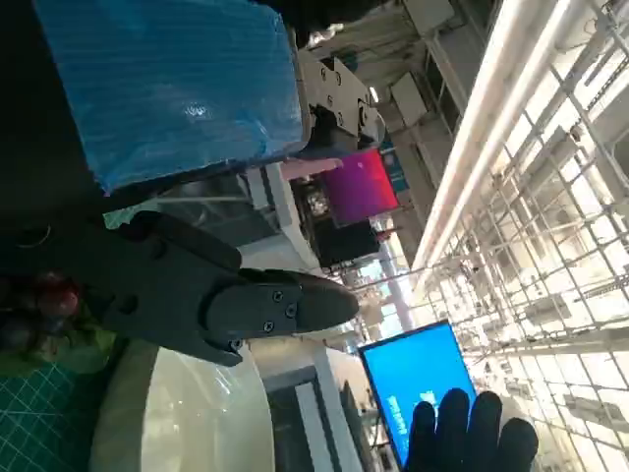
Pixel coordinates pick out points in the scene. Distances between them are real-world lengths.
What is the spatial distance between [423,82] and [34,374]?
5468 mm

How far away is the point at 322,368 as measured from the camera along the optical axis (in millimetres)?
1431

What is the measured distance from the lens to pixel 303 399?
1.423m

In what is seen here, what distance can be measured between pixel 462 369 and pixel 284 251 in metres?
1.044

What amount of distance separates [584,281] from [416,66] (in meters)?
3.111

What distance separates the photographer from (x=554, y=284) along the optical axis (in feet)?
13.720

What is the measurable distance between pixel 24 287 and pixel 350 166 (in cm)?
252.3

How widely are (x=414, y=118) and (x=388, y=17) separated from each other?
54.17 inches

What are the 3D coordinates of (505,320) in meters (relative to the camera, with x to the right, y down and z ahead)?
(2.576, 1.092, 5.128)

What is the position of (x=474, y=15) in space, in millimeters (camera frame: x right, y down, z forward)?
(1510, -2092, 3578)

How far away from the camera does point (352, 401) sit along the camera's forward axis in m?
1.551

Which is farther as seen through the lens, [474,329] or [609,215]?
[474,329]

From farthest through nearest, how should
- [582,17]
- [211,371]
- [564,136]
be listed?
[564,136] > [582,17] > [211,371]

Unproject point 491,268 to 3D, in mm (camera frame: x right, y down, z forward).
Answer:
(2382, 406, 5117)

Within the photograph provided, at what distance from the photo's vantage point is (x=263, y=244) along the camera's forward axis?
6.609ft

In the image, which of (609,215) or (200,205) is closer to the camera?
(200,205)

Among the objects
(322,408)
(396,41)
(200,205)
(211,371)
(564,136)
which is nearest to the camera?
(211,371)

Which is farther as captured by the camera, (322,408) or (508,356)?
(508,356)

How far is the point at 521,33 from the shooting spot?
9.453ft

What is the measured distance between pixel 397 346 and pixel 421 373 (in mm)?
119

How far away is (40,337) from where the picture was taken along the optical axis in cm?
21.0

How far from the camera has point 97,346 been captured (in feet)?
0.740

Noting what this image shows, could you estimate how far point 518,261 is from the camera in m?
4.692
